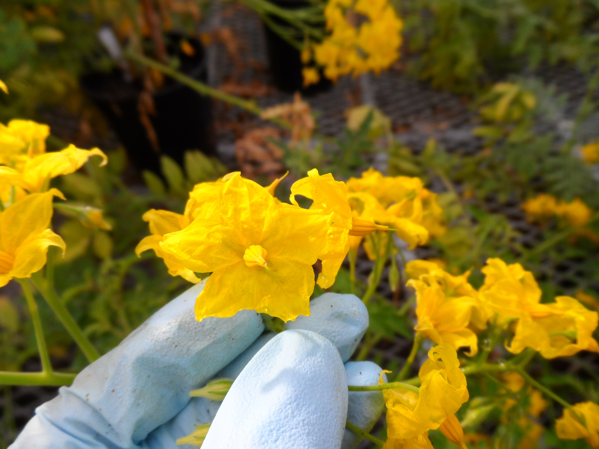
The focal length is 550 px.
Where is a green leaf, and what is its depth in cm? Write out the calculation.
Position in the image: (173, 175)
Opposite edges: (164, 155), (181, 193)
Apparent size = sqrt((181 - 164)**2 + (193 - 155)**2) = 42 px
True size ~ 1.8 cm
Depth = focal length * true size / apparent size = 550 * 1.8 / 42 = 23.6 cm
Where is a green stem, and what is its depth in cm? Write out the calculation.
Position in the image: (202, 86)
Opposite edges: (126, 53), (290, 126)
Apparent size = sqrt((290 - 126)**2 + (126 - 53)**2) = 180 px
True size ~ 8.6 cm
Depth = focal length * true size / apparent size = 550 * 8.6 / 180 = 26.3 cm
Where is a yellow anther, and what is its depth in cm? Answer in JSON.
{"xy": [364, 227], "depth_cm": 12.0}
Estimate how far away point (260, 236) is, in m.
0.112
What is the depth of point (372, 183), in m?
0.142
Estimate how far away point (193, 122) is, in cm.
28.7
